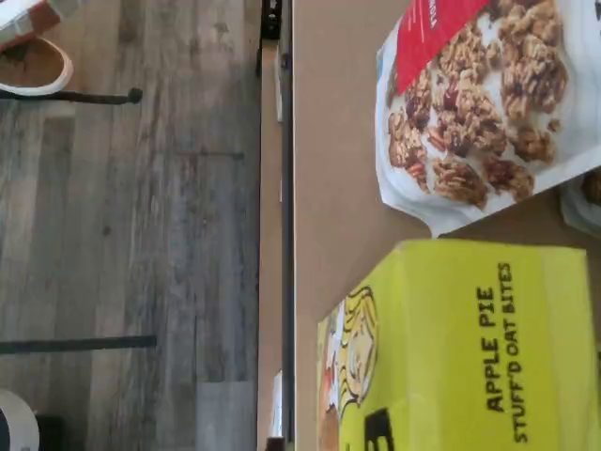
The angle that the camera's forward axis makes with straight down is 19 deg.
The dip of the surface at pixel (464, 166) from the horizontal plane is 86 deg.
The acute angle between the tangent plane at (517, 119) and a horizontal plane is 76 deg.
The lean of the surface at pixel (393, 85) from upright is 11 deg.
